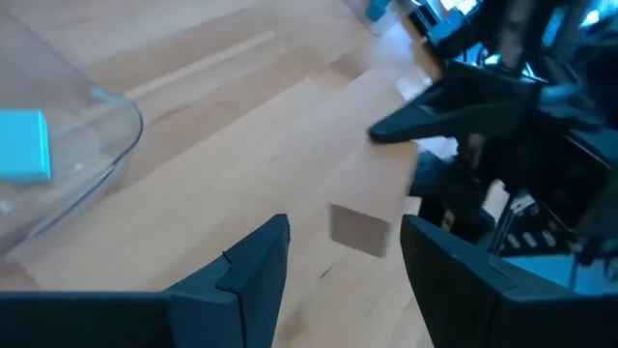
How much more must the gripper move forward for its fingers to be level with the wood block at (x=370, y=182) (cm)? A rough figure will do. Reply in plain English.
In the gripper's forward direction, the gap from the tips to the wood block at (x=370, y=182) measures 5 cm.
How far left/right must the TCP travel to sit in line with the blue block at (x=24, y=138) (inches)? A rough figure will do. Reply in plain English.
The TCP must translate sideways to align with the blue block at (x=24, y=138), by 11 in left.
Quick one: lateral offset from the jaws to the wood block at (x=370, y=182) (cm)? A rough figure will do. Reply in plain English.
Relative to the jaws, the side-to-side position of the wood block at (x=370, y=182) is 2 cm right.
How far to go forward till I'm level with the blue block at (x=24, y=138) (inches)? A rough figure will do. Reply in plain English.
Depth-wise, along the approach, the blue block at (x=24, y=138) lies in front of the fingers by 7 in.
